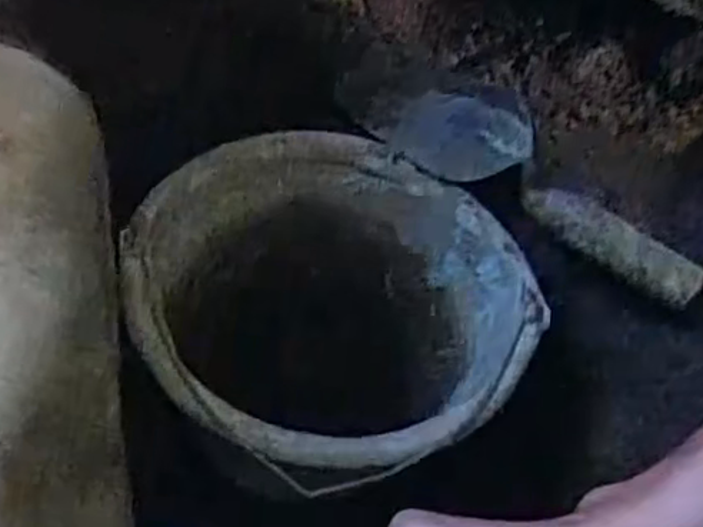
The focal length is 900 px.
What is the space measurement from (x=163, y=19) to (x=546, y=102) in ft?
0.90

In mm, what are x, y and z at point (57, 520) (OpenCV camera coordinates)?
(-145, 127, 424)

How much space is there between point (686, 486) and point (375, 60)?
402 mm

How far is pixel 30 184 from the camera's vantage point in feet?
1.31

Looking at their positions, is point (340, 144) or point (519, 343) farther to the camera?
point (340, 144)

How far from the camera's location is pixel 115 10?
61.9 centimetres

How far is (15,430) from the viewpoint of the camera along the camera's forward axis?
0.41 metres

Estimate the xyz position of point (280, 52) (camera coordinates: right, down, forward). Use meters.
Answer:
(-0.053, -0.154, 0.669)

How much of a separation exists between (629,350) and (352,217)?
229 mm

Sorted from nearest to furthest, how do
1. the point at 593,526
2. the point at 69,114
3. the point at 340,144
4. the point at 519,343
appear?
the point at 593,526, the point at 69,114, the point at 519,343, the point at 340,144

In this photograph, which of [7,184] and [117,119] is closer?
[7,184]

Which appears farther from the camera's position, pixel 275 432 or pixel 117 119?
pixel 117 119

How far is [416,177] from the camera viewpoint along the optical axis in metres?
0.62

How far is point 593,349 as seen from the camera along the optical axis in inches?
27.40

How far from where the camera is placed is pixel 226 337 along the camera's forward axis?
721mm

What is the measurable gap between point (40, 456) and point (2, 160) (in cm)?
14.1

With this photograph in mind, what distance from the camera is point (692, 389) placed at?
67.9 cm

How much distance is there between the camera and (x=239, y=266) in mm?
680

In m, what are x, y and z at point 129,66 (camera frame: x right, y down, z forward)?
(-0.162, -0.143, 0.649)

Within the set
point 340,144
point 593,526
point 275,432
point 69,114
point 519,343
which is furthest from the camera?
point 340,144

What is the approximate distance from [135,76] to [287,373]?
0.881 ft

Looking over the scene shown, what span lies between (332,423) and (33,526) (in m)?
0.38

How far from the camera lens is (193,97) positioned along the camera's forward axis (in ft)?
2.22
